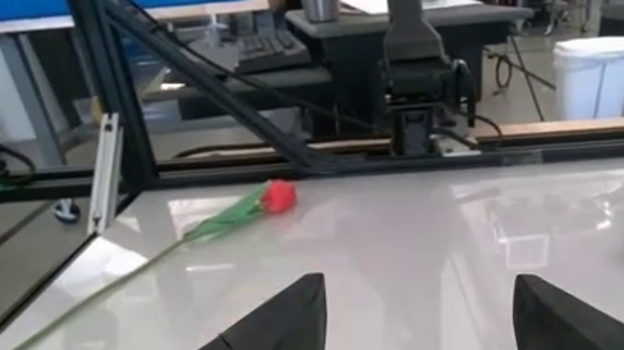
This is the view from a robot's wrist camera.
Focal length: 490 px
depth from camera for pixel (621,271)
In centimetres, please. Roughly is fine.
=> 38cm.
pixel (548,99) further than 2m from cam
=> Yes.
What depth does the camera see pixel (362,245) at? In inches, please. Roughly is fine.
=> 19in.
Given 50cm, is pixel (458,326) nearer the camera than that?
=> Yes.
